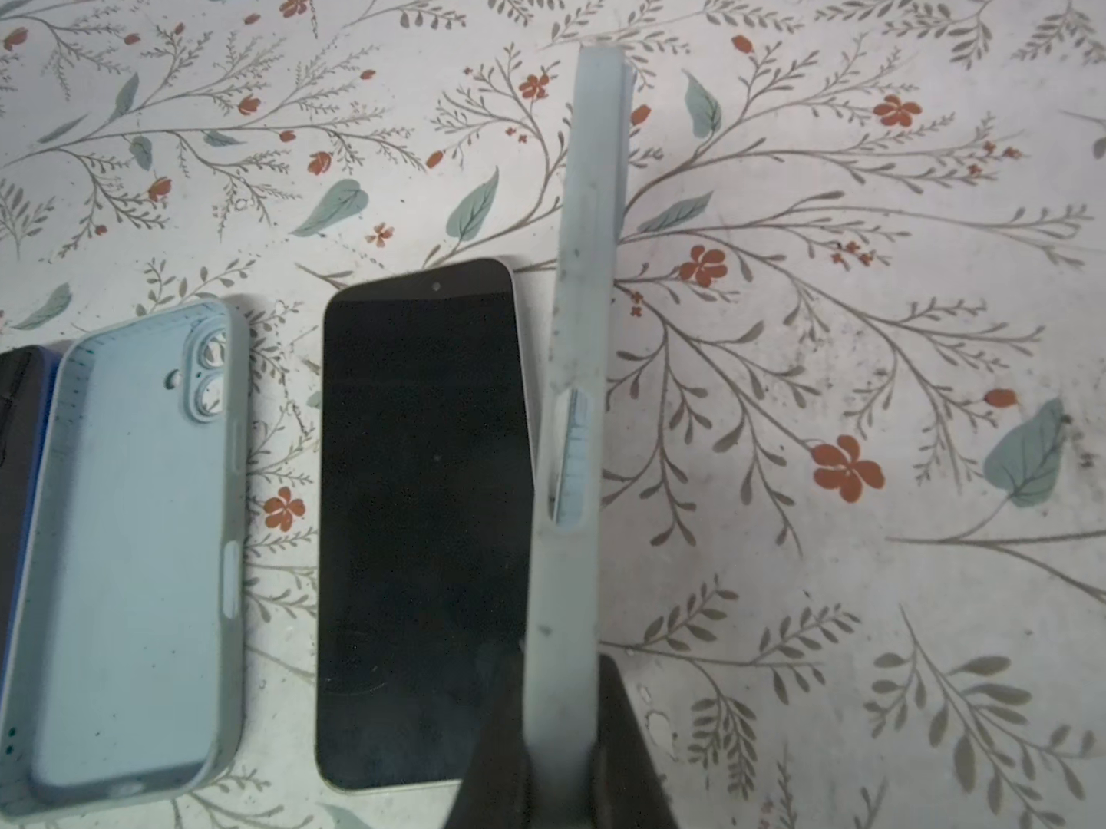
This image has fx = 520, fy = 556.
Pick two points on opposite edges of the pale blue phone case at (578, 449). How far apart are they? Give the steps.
Physical size ≈ 1.0 cm
Opposite edges: (538, 448), (601, 451)
Apparent size = sqrt((601 - 538)^2 + (451 - 448)^2) = 63 px
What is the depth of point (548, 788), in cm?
6.7
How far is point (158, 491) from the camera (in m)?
0.184
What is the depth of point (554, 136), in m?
0.208
